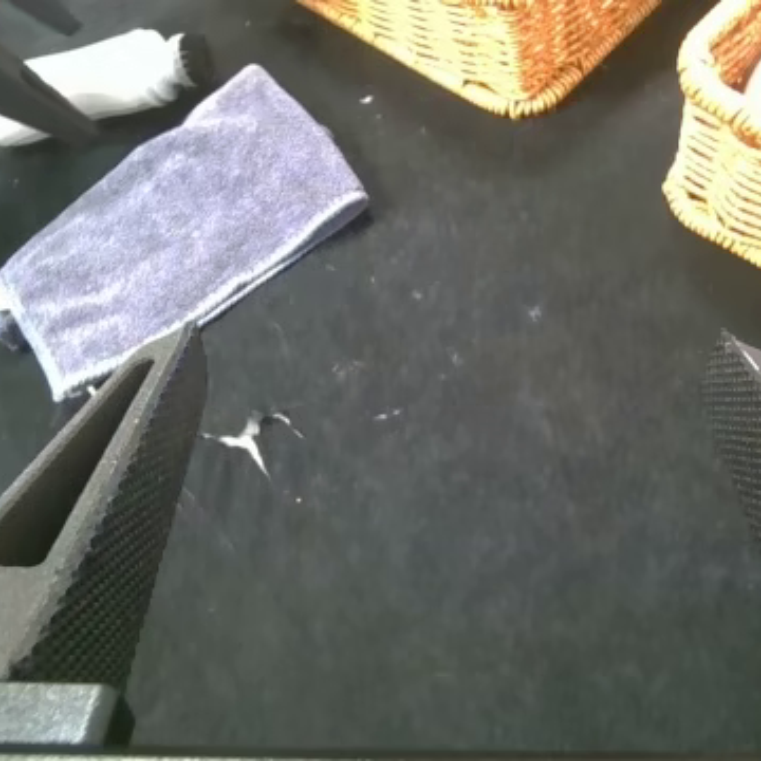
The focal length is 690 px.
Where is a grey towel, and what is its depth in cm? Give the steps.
Location: (227, 197)
Edges: (28, 343), (320, 127)
Apparent size = √((320 - 28)² + (343 - 127)²) = 363 px
Physical size ≈ 17.0 cm
Distance from the camera = focal length · physical size / apparent size = 690 · 17.0 / 363 = 32.3 cm
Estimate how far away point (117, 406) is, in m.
0.105
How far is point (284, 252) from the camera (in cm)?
32.4
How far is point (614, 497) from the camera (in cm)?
24.5
